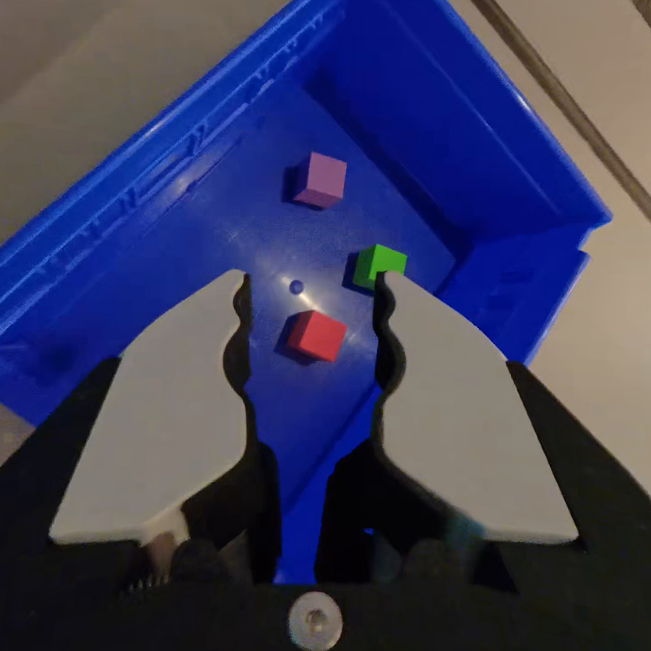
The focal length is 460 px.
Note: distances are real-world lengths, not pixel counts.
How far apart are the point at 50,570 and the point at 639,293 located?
0.517 m

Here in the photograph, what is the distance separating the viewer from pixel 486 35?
0.387 meters

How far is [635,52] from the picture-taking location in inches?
18.34

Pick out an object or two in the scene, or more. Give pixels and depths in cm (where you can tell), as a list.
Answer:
- red cube (314, 336): 28.2 cm
- green cube (380, 264)
- purple cube (321, 178): 28.9 cm

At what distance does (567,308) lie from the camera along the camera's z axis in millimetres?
408

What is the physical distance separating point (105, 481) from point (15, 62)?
11.28 inches

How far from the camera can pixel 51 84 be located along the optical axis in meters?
0.254

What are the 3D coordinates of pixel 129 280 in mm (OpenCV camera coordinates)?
(-116, -28, 264)

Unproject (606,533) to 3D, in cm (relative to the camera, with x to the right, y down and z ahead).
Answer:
(3.8, 2.8, 6.5)

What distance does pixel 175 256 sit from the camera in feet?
0.905

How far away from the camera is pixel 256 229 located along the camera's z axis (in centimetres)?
29.7

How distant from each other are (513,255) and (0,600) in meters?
0.328

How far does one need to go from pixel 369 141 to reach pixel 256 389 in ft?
0.650

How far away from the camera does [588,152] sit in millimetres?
431

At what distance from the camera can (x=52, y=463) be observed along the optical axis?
0.071m
